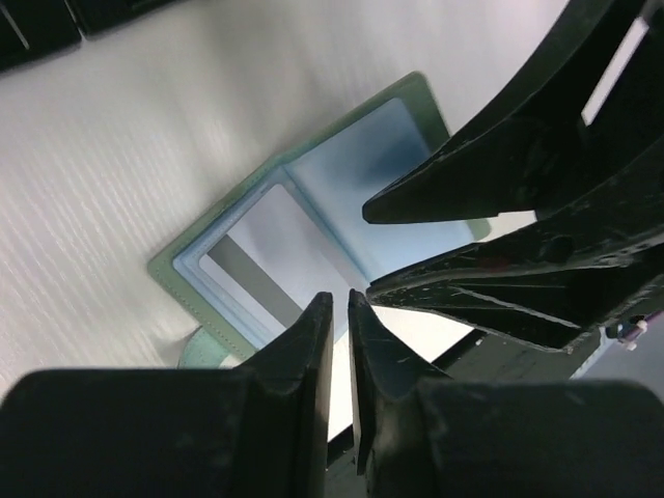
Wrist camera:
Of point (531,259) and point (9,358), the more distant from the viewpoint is point (9,358).
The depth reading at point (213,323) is 200 millimeters.
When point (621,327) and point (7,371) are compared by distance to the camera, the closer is point (7,371).
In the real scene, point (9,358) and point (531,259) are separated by 196 millimeters, point to point.
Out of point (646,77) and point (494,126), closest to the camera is point (646,77).
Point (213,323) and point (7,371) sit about 81 millimeters from each other.
